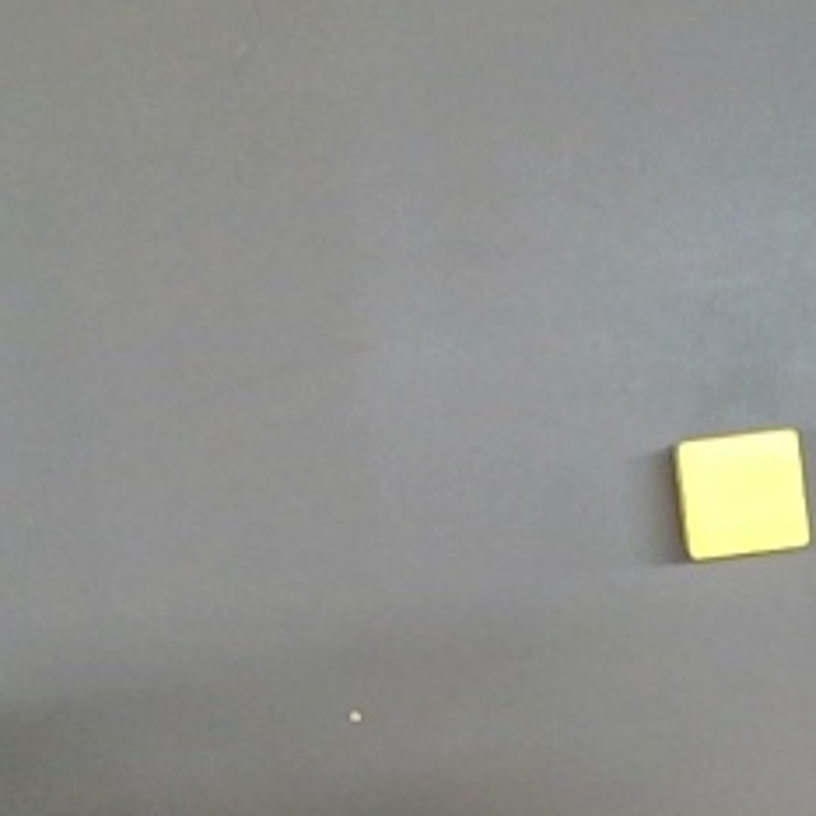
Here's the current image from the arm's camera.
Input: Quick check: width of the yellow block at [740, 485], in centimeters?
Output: 5.3
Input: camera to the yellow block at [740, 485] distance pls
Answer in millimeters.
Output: 572
